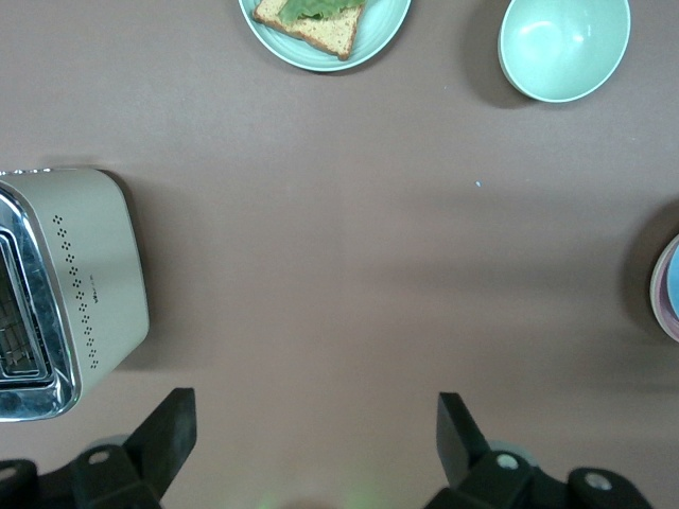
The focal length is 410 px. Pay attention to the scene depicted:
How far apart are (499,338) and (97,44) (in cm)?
64.1

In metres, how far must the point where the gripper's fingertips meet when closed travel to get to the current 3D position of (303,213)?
0.40

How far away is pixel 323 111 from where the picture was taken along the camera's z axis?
0.51m

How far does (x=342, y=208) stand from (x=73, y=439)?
21.70 inches

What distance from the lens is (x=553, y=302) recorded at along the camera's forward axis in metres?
0.56

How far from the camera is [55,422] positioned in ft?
2.06

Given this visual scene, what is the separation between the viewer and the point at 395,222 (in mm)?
539

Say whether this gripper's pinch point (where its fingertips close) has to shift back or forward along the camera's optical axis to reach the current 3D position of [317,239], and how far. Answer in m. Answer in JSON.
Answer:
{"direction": "forward", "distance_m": 0.382}

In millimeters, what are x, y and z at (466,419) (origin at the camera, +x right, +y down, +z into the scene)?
(39, 51, 129)

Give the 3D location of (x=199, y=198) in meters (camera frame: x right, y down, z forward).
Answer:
(-0.186, -0.079, 0.534)

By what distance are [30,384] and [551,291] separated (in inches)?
24.69

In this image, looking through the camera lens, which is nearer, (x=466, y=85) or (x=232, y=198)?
(x=466, y=85)

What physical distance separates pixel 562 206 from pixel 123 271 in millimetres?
561

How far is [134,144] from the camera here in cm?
51.8

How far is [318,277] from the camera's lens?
560 millimetres

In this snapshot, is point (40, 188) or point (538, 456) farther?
point (538, 456)

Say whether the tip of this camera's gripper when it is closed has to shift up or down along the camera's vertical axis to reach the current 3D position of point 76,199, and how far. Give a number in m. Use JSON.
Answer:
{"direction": "up", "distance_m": 0.125}

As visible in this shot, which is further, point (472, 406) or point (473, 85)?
point (472, 406)

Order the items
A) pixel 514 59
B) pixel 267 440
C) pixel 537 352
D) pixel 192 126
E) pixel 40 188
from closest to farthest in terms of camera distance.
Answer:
pixel 40 188 < pixel 514 59 < pixel 192 126 < pixel 537 352 < pixel 267 440

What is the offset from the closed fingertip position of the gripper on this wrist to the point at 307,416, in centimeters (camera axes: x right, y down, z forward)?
(-4.3, 17.4, 45.1)

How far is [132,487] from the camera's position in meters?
0.09

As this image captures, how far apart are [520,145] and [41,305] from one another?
0.56m

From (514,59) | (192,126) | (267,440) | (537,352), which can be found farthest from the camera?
(267,440)

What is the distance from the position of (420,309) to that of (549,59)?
34.2 cm

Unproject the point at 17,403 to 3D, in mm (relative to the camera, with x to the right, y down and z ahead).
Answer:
(-335, 149, 420)

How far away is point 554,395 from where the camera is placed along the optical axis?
60.1 centimetres

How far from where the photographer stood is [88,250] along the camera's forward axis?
0.44m
